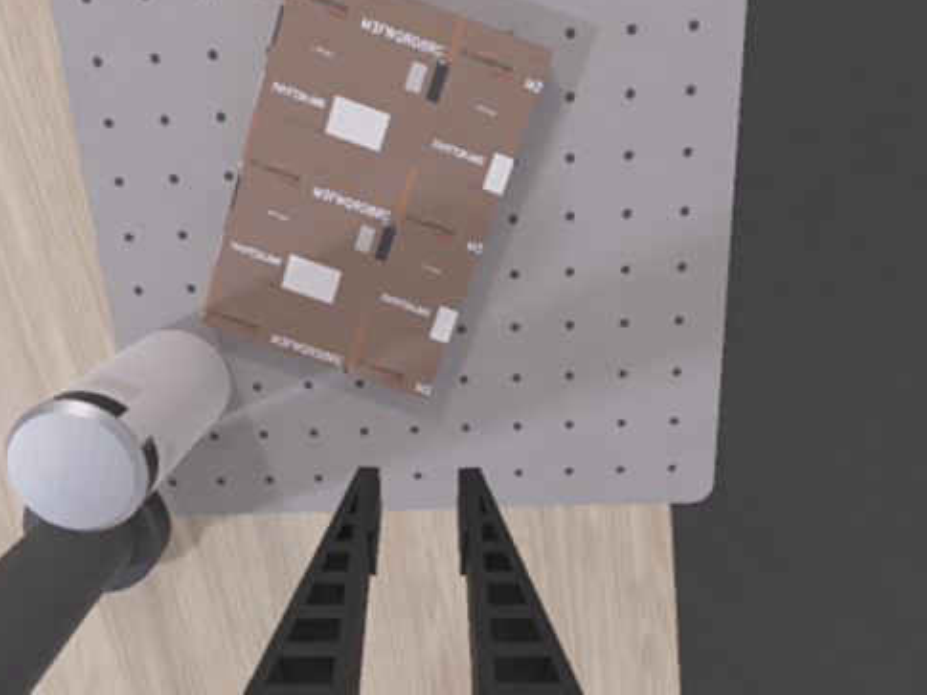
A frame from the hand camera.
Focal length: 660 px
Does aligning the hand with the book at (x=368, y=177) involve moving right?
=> no
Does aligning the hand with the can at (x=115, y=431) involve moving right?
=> no
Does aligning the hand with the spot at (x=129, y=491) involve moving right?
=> no
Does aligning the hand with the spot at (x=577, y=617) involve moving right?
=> yes
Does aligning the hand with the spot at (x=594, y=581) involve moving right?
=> yes
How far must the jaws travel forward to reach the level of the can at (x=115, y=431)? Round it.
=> Estimated 0.10 metres.
